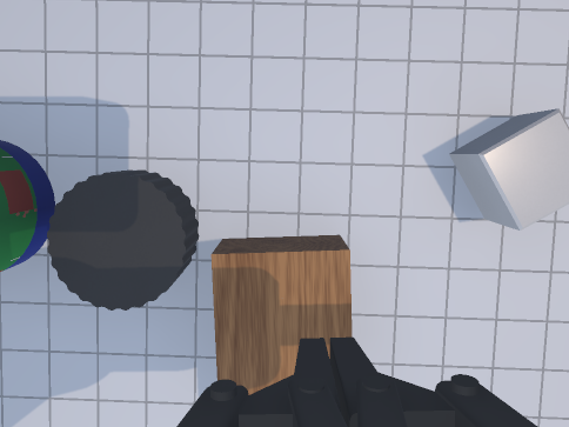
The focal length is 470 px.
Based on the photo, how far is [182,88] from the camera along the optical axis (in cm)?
19.2

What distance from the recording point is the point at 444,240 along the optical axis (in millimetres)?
201

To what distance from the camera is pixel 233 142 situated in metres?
0.195

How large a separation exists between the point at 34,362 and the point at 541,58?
0.831ft

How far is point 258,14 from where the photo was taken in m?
0.189

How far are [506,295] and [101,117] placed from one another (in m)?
0.189

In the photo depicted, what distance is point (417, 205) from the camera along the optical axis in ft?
0.652

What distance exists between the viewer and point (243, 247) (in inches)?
7.08

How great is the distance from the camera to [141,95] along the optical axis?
0.193 metres

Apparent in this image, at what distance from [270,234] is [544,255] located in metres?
0.117

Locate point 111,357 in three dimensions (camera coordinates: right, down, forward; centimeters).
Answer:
(-7.7, 6.3, 20.7)

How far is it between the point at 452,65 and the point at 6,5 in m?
0.187

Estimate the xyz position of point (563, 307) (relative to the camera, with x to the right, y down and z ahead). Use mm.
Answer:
(120, 40, 204)

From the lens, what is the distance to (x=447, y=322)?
20.5 cm

